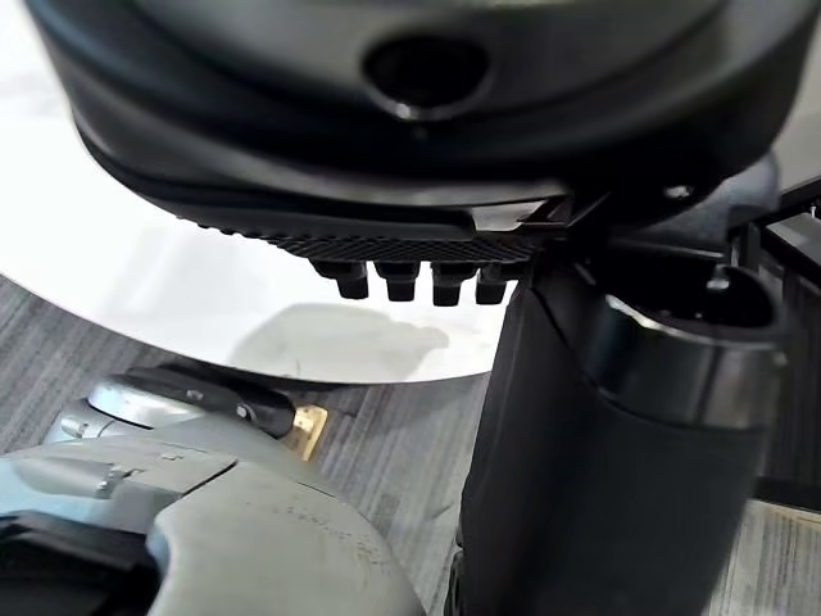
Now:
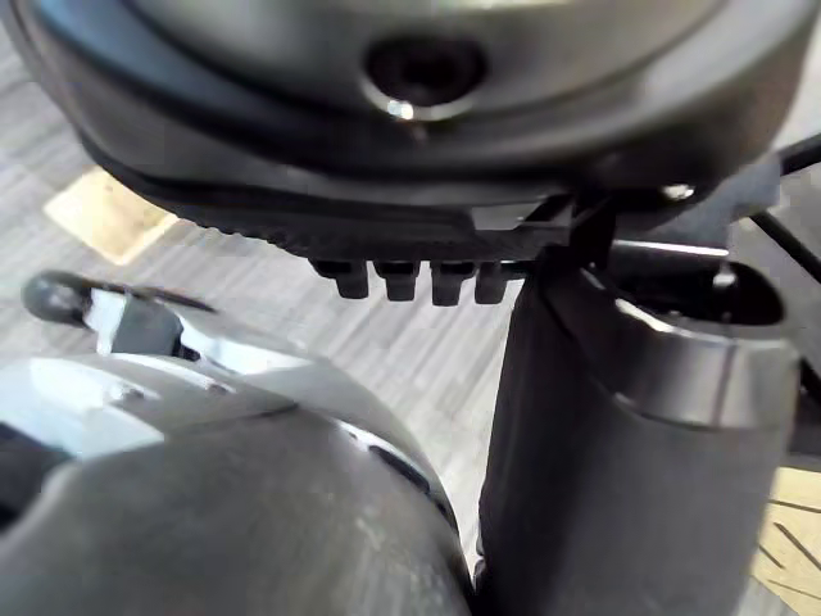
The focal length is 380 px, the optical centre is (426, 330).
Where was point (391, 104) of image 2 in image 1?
moved
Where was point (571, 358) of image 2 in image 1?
on the gripper
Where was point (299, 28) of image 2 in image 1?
moved
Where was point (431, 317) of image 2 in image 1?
hidden
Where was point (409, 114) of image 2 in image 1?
moved
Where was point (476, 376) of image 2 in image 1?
hidden
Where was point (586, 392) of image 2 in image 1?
on the gripper
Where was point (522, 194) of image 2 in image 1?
on the gripper
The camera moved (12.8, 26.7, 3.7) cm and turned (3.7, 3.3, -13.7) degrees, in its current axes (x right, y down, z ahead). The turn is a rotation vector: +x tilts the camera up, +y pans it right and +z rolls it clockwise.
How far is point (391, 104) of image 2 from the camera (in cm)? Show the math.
Match in image 1: it moved, so can't triangulate
Depth by eye ≈ 4.4 cm
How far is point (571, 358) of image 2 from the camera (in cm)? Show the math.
Match in image 1: it moves with the camera, so can't triangulate
Depth by eye ≈ 5.0 cm
